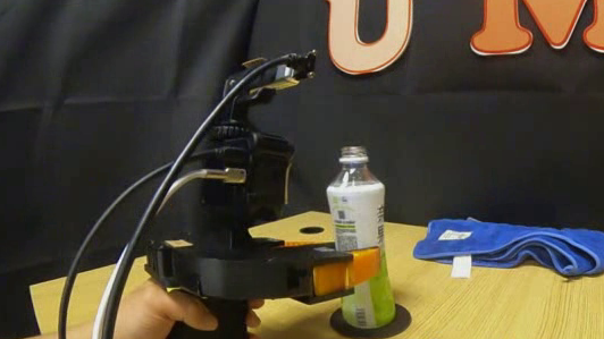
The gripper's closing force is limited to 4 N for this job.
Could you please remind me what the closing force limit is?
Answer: It is 4 N.
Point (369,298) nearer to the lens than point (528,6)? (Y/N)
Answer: Y.
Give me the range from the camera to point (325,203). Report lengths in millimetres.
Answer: Approximately 932 mm.
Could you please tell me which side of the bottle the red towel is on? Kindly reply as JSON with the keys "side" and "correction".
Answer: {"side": "right", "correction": "The towel is blue, not red."}
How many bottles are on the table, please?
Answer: Just one bottle.
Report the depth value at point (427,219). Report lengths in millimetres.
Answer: Approximately 719 mm.
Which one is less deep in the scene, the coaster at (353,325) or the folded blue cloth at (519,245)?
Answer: The coaster.
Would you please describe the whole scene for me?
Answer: A hand holds a black gripper device with orange-tipped fingers and several cables beside a bottle on a light wooden table. A blue cloth lies on the table to the right. Behind it all is a dark fabric backdrop with large orange letters, partly cut off at the top.
